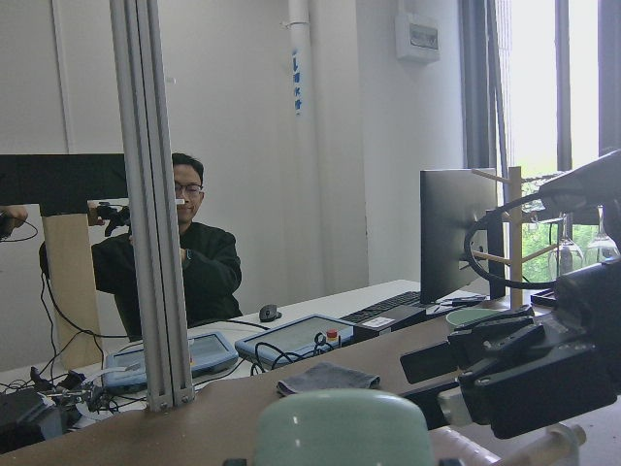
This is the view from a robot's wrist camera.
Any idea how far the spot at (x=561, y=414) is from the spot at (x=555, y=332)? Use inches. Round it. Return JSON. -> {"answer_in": 2}
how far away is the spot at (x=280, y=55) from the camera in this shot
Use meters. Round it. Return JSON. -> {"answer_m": 2.86}
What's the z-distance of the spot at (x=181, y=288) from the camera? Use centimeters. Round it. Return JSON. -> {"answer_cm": 69}
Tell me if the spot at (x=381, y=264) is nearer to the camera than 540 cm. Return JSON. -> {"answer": true}
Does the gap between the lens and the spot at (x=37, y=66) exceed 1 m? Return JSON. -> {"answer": true}
